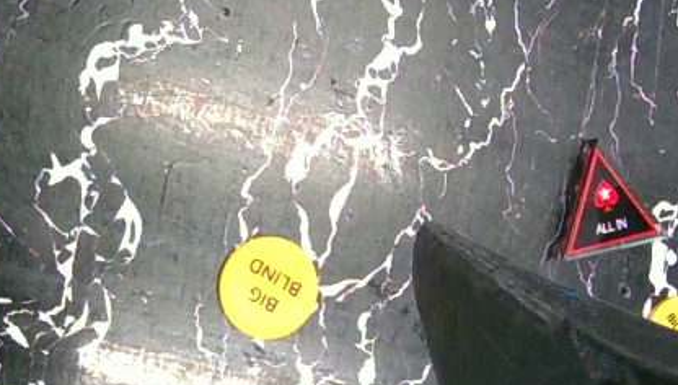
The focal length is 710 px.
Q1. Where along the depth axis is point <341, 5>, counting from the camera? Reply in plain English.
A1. Somewhere near 0.358 metres.

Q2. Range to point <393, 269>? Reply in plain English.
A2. Point <393, 269> sits about 0.370 metres away.

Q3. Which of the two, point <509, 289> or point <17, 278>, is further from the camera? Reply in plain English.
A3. Looks like point <17, 278>.

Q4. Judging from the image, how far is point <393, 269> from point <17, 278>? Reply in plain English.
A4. Somewhere around 0.184 metres.

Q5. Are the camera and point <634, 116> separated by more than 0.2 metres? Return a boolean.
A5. True

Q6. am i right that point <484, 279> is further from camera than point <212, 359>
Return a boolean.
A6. False

